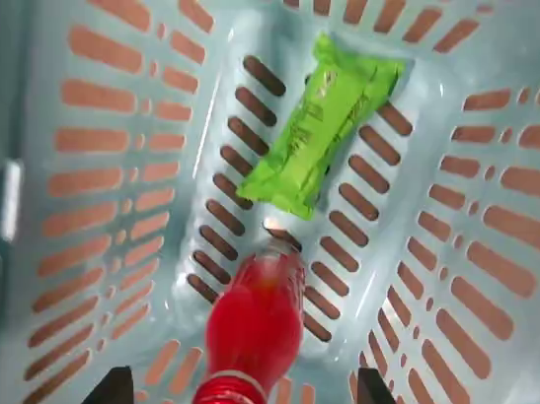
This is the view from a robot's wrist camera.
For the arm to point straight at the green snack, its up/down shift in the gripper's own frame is 11.5 centimeters up.
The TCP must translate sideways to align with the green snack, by 3.9 centimeters to the right.
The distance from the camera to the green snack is 23.4 centimeters.
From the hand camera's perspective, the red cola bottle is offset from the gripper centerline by 0.4 centimeters up.
